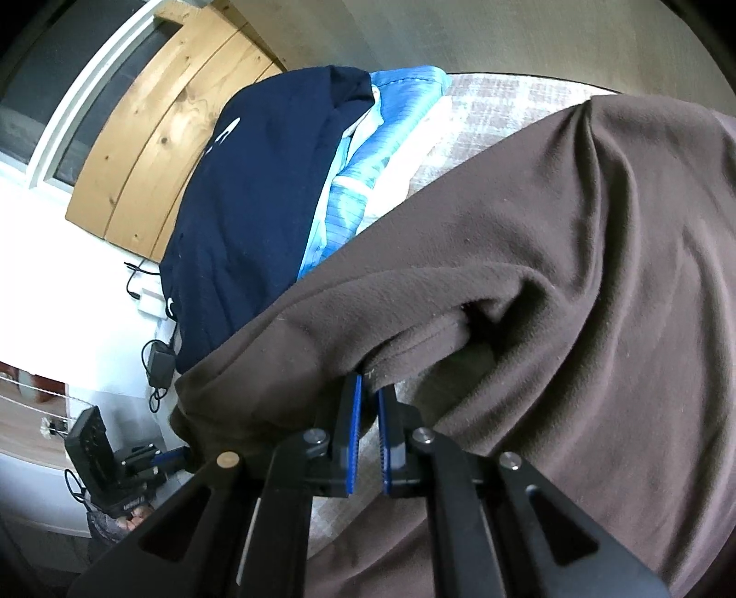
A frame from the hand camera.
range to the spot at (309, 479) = 6.0 cm.
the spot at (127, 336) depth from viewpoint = 35.4 cm.
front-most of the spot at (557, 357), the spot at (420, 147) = The spot at (557, 357).
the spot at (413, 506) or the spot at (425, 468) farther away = The spot at (413, 506).
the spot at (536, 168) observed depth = 13.0 cm.
